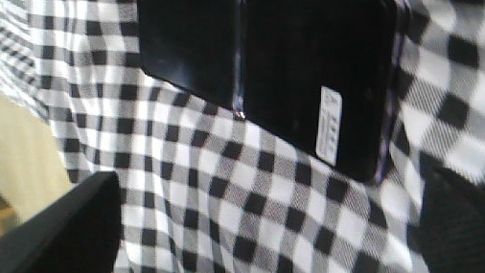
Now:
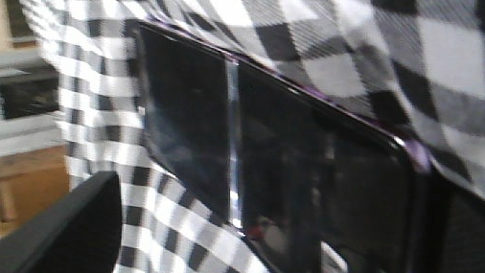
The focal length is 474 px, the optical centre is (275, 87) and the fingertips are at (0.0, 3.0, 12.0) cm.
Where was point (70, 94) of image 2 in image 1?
[42, 32]
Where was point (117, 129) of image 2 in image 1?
[104, 54]
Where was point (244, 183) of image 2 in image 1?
[247, 69]
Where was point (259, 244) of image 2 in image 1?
[257, 113]
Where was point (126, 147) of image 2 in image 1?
[113, 69]
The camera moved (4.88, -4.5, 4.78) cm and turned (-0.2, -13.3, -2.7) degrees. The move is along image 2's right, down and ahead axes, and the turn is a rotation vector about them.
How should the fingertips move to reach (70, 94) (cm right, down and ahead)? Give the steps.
Match in image 1: (42, 32)
Lens distortion: small
Without the rotation = (42, 32) rotated by (0.2, 13.3, 2.7) degrees = (169, 27)
Shift in x = 169 - 70 = 99 px
Pixels from centre = 169 - 275 = -106 px
Depth = (focal length * move right - pixels from centre * move ahead) / shift = (474 * 4.88 - (-106) * 4.78) / 99 = (2313.12 - (-506.68)) / 99 = 2819.8 / 99 = 28.5 cm
Right of the camera = (x - centre x) * depth / focal length = (70 - 275) * 28.5 / 474 = -12.3 cm
Down from the camera = (y - centre y) * depth / focal length = (94 - 87) * 28.5 / 474 = 0.4 cm
Offset = (right, down, depth) - fingertips = (-12.3, 0.4, 28.5) - (0.0, 3.0, 12.0) = (-12.3, -2.6, 16.5) cm
Would closing now pinch that exact spot? no
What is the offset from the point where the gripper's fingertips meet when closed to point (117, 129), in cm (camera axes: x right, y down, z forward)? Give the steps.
Match in image 1: (104, 54)
Lens distortion: small
Without the rotation = (104, 54) rotated by (0.2, 13.3, 2.7) degrees = (222, 49)
Shift in x = 222 - 117 = 105 px
Pixels from centre = 222 - 275 = -53 px
Depth = (focal length * move right - pixels from centre * move ahead) / shift = (474 * 4.88 - (-53) * 4.78) / 105 = (2313.12 - (-253.34)) / 105 = 2566.46 / 105 = 24.4 cm
Right of the camera = (x - centre x) * depth / focal length = (117 - 275) * 24.4 / 474 = -8.1 cm
Down from the camera = (y - centre y) * depth / focal length = (129 - 87) * 24.4 / 474 = 2.2 cm
Offset = (right, down, depth) - fingertips = (-8.1, 2.2, 24.4) - (0.0, 3.0, 12.0) = (-8.1, -0.8, 12.4) cm
Would closing now pinch that exact spot? no
